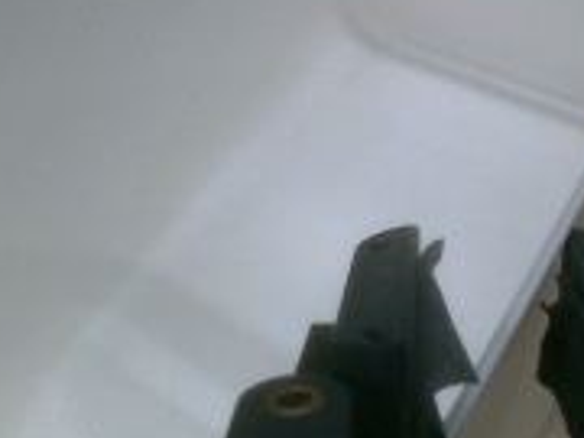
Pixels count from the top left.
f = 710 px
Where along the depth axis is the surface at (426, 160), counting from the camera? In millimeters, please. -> 283 millimeters
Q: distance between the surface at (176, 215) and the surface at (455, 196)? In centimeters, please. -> 11.1 centimeters
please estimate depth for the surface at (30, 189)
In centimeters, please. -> 26.3 centimeters
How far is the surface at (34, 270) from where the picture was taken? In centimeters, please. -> 27.1 centimeters
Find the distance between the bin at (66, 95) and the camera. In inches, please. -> 10.3 inches
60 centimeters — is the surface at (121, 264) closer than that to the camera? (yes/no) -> Yes
